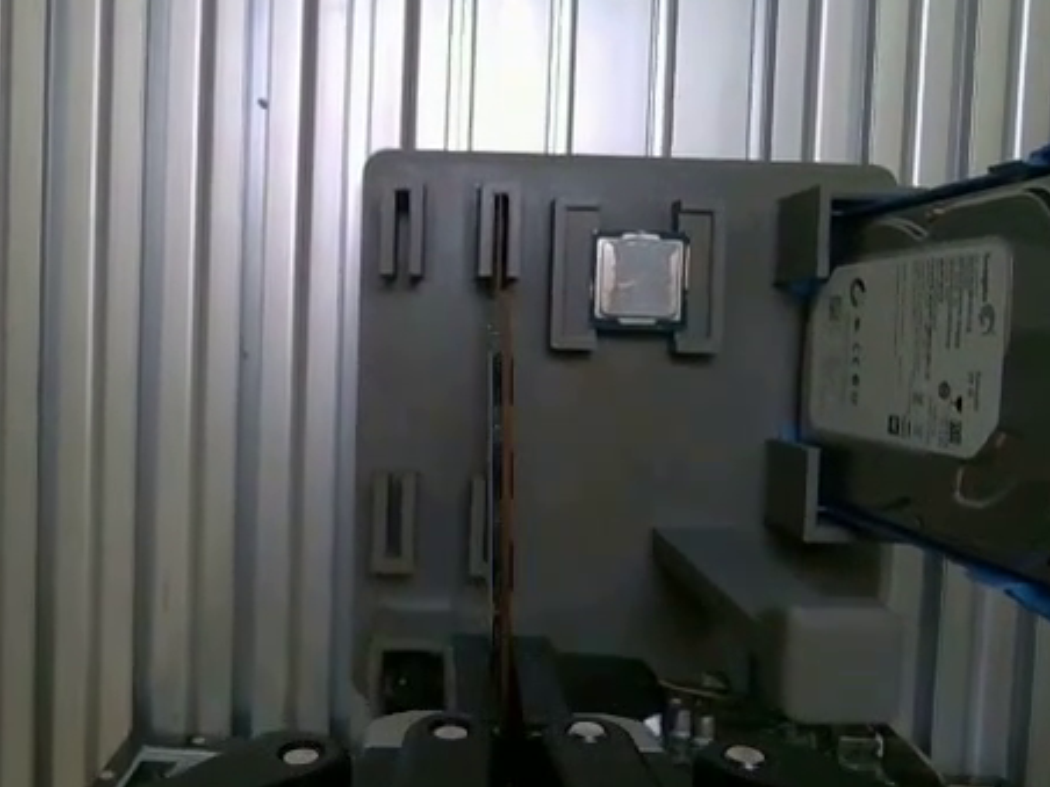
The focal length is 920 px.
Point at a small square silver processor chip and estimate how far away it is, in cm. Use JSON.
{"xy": [639, 265], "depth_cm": 34.0}
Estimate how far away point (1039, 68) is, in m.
0.357
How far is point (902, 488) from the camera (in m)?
0.278
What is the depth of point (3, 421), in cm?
36.0
